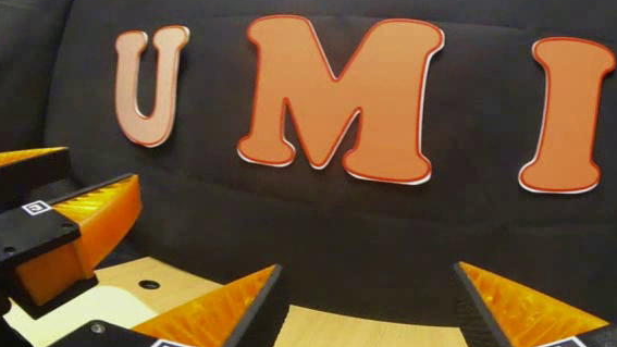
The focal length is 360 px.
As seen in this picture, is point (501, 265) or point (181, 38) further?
point (181, 38)

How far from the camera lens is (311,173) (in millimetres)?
616

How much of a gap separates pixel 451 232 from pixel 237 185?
1.334ft

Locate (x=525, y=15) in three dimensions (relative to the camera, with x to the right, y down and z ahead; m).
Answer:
(0.346, -0.281, 0.431)

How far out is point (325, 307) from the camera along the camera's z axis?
711 millimetres

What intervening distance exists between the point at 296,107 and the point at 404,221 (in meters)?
0.289

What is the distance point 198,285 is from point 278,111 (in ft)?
1.696

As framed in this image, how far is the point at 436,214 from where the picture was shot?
1.837ft

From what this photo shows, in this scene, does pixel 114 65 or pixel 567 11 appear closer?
pixel 567 11

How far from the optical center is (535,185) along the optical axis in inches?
19.24

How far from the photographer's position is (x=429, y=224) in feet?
1.868

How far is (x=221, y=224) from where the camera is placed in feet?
2.387

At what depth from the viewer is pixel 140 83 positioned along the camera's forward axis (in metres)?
0.728

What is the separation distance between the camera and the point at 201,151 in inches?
27.30

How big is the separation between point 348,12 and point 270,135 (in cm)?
28.2

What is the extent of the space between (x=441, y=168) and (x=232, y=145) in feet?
1.261

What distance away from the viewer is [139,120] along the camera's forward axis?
29.13 inches

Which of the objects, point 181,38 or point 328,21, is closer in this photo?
point 328,21

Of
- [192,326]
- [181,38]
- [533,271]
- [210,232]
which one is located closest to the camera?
[192,326]

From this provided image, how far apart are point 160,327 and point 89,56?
1.000 m

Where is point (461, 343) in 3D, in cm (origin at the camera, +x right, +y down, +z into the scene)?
(28.0, 40.4, 58.0)

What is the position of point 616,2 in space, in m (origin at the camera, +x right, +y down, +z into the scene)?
(0.529, -0.315, 0.356)

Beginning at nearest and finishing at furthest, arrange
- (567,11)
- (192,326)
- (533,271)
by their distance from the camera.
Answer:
(192,326)
(567,11)
(533,271)
